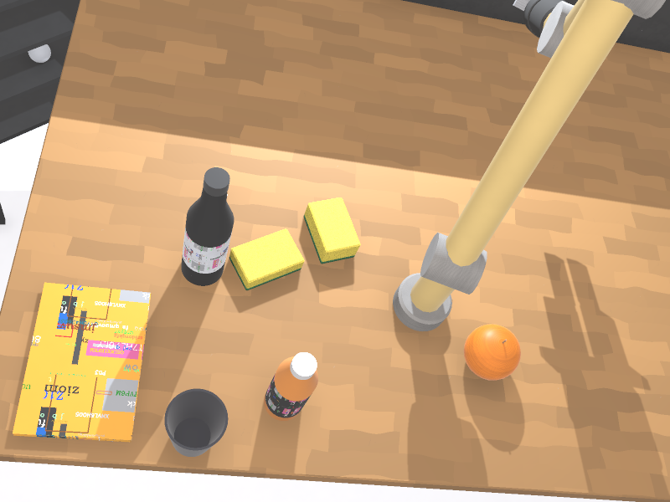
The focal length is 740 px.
In this picture, how far from the camera is the bottle seen at (291, 386)?
a) 1883 millimetres b) 879 millimetres c) 410 millimetres d) 192 millimetres

b) 879 millimetres

In this picture, how far from the camera is the book seen at (84, 364)?
a) 2497 millimetres b) 1534 millimetres c) 579 millimetres d) 942 millimetres

d) 942 millimetres

In this picture, how far from the camera is the sponge seen at (266, 259)?
a) 695 millimetres b) 1053 millimetres c) 302 millimetres d) 458 millimetres

b) 1053 millimetres

In this picture, how far from the camera is the spot at pixel (557, 14)?
a) 861 millimetres b) 1625 millimetres

a) 861 millimetres

In this picture, how far from the camera is the spot at pixel (48, 297)?
a) 1823 millimetres b) 973 millimetres

b) 973 millimetres

In this picture, how far from the camera is the spot at pixel (564, 435)?
a) 255 millimetres b) 1062 millimetres c) 521 millimetres

b) 1062 millimetres

Which would the camera see as farther away: the spot at pixel (88, 376) or the spot at pixel (6, 269)?
a) the spot at pixel (88, 376) b) the spot at pixel (6, 269)

b) the spot at pixel (6, 269)

How much further away from here is the spot at pixel (562, 190) than the spot at pixel (239, 235)?
a) 190 millimetres b) 409 millimetres

a) 190 millimetres

